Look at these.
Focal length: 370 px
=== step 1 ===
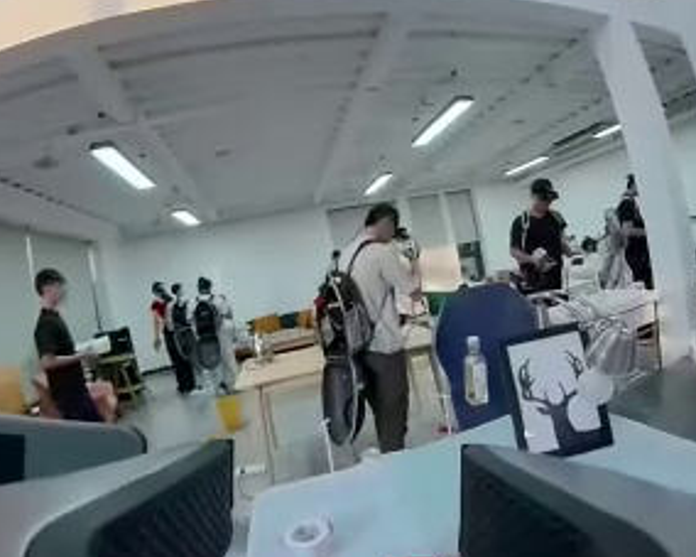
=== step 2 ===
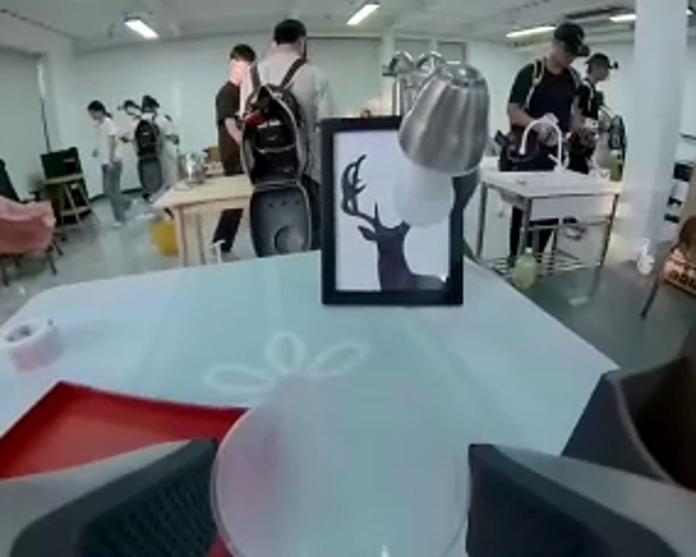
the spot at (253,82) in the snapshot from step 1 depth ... 2.59 m
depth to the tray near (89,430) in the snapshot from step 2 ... 0.23 m
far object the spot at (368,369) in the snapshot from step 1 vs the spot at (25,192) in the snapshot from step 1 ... The spot at (25,192) in the snapshot from step 1
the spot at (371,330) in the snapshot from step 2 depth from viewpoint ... 0.35 m
